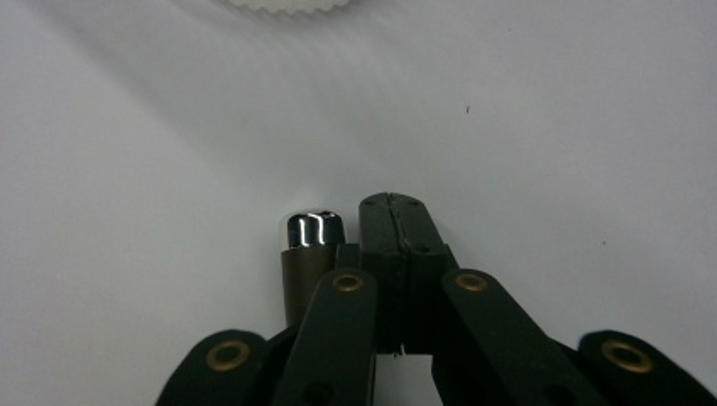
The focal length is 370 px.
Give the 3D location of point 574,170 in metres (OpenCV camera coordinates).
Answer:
(0.079, -0.012, 0.134)

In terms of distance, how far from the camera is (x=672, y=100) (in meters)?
0.148

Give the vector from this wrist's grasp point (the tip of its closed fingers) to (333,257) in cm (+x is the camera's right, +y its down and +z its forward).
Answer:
(-1.5, 0.5, -2.5)

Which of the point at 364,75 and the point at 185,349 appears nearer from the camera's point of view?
the point at 185,349

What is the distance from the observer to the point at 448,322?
0.067m

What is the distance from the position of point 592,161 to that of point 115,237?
0.536 ft

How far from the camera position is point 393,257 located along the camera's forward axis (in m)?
0.076

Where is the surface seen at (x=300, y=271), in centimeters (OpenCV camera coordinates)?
(-1.3, 1.6, 8.6)

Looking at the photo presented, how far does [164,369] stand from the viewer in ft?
0.325

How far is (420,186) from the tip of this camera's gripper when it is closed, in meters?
0.022

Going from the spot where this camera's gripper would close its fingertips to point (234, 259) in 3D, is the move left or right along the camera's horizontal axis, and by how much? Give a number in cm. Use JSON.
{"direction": "left", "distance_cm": 4.6}

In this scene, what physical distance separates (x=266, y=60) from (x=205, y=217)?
0.061 meters

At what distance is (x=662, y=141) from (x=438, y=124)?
0.295 feet

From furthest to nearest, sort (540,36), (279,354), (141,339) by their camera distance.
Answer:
(540,36), (141,339), (279,354)

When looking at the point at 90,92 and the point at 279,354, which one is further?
the point at 90,92

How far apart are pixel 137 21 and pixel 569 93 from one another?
16.4 cm

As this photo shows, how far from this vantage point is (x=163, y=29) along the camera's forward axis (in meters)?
0.131

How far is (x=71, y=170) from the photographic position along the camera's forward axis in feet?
0.368

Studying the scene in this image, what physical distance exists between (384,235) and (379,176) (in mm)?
45

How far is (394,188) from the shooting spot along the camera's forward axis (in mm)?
123

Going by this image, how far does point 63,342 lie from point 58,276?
18 mm

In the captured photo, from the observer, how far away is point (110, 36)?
12.8cm

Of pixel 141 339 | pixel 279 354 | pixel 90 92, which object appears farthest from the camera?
pixel 90 92

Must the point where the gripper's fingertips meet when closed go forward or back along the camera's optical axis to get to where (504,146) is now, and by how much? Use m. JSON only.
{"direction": "forward", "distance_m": 0.021}

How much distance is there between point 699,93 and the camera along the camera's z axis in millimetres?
151

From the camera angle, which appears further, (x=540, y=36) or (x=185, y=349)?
(x=540, y=36)

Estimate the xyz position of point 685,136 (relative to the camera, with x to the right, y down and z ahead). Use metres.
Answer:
(0.130, -0.027, 0.144)
